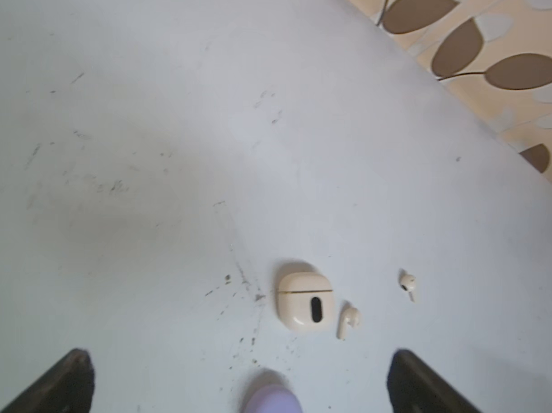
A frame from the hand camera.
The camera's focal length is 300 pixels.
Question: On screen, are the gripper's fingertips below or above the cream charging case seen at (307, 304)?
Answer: Below

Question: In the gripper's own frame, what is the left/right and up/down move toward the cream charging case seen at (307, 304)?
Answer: Right: 5.6 cm; down: 9.9 cm

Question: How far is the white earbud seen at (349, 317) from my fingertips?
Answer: Around 22.7 cm

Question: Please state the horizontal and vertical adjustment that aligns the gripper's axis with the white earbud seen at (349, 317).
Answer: Right: 10.4 cm; down: 13.8 cm

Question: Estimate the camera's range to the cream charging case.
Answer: Around 25.0 cm

